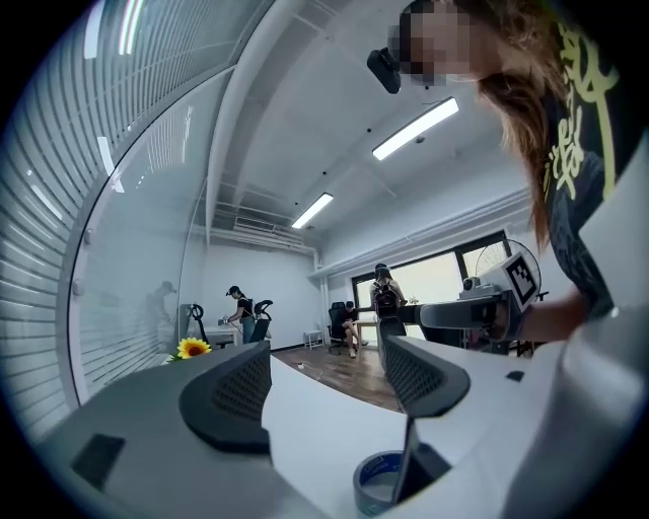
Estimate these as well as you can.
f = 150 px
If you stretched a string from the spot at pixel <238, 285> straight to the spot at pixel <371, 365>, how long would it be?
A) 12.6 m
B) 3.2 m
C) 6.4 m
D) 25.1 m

B) 3.2 m

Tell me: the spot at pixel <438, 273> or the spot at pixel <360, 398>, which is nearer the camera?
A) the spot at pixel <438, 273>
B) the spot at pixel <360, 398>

B) the spot at pixel <360, 398>

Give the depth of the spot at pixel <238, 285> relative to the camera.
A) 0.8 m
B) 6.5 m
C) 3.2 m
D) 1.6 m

C) 3.2 m

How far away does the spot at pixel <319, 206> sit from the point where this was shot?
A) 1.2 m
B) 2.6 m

B) 2.6 m

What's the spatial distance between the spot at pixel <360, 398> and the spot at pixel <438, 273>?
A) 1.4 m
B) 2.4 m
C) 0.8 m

B) 2.4 m

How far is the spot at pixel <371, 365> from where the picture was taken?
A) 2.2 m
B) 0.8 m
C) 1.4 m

A) 2.2 m

